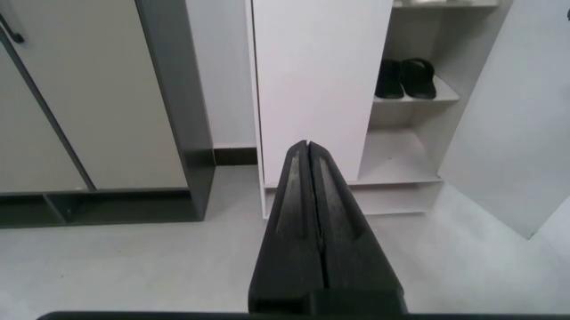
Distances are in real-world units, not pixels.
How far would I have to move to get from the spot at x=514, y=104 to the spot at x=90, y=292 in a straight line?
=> about 104.2 cm
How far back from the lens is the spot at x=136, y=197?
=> about 89.8 cm
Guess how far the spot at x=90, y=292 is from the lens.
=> about 73.5 cm
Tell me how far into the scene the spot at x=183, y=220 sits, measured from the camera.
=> about 86.0 cm
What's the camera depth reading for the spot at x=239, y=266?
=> about 78.3 cm
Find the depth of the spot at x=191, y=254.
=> about 80.5 cm
